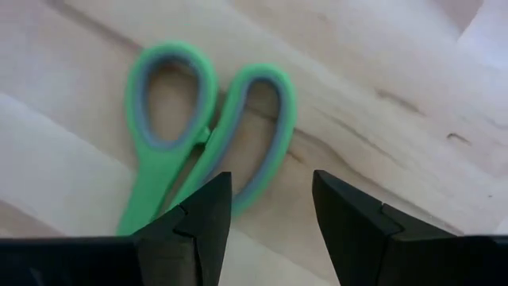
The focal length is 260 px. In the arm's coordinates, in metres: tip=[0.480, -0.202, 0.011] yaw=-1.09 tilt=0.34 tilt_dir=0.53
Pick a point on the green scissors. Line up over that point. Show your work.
Green scissors: pixel (163, 155)
Where the gripper would land: (275, 180)
Error right in the picture ≈ -0.050 m
Error up in the picture ≈ 0.012 m
Picture right, in the arm's axes = (cos(yaw), sin(yaw)) = (cos(-1.09), sin(-1.09)) = (0.462, -0.887)
Picture up, in the arm's axes = (-sin(yaw), cos(yaw)) = (0.887, 0.462)
Move = error right * picture right + error up * picture up = -0.050 * (0.462, -0.887) + 0.012 * (0.887, 0.462) = (-0.012, 0.050) m
New position = tip + move = (0.480, -0.202) + (-0.012, 0.050) = (0.468, -0.152) m
Length of the move = sqrt((-0.012)^2 + 0.050^2) = 0.051 m
Lined up to begin with (within 0.02 m)? 0.051 >= 0.02, so no
